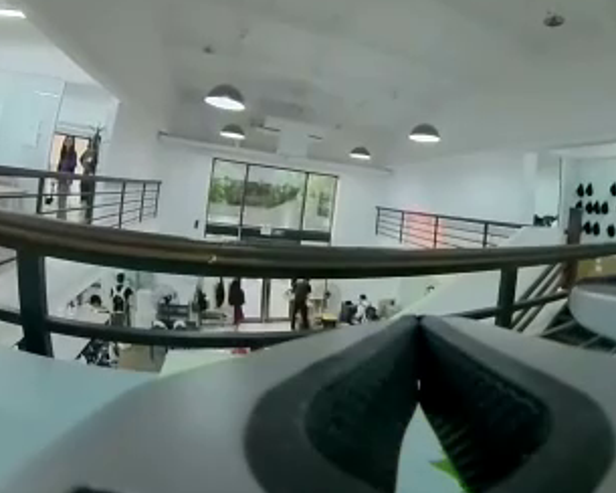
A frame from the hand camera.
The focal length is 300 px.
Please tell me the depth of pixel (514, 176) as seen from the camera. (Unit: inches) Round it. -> 152in.
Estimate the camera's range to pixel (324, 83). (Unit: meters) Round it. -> 5.34m.
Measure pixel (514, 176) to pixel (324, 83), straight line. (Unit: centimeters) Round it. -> 392cm.
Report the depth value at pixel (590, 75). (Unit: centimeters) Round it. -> 225cm.
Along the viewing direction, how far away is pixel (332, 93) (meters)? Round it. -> 5.68m.
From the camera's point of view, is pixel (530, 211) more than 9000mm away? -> No.
